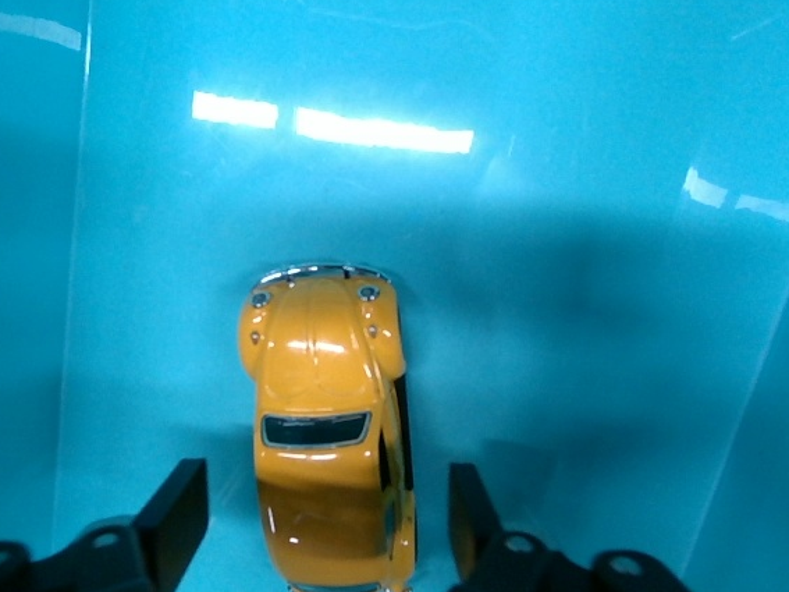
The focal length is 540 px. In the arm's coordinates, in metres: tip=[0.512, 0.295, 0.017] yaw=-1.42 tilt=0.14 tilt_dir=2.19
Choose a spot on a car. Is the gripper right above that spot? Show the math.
Car: pixel (322, 353)
Going straight down, the gripper lands at: (328, 503)
Gap right in the picture: about 0.003 m
Gap up in the picture: about 0.050 m
Picture right, in the arm's axes = (cos(yaw), sin(yaw)) = (cos(-1.42), sin(-1.42)) = (0.150, -0.989)
Picture up, in the arm's axes = (-sin(yaw), cos(yaw)) = (0.989, 0.150)
Move = gap right * picture right + gap up * picture up = 0.003 * (0.150, -0.989) + 0.050 * (0.989, 0.150) = (0.050, 0.005) m
Goal = tip + move = (0.512, 0.295) + (0.050, 0.005) = (0.562, 0.300) m
Length of the move = sqrt(0.050^2 + 0.005^2) = 0.050 m
Lined up (within 0.02 m)? 0.050 >= 0.02, so no
